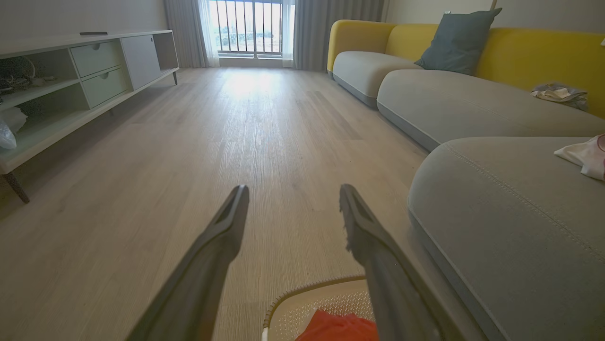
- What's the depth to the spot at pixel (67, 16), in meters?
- ~1.265 m.
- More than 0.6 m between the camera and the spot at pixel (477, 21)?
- Yes.
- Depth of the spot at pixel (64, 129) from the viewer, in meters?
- ~0.920 m.
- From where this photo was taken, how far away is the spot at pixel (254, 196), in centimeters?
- ~86.7 cm.
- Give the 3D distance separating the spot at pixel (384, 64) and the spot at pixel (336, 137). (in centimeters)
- ~75.1 cm.
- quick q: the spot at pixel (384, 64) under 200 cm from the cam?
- Yes.
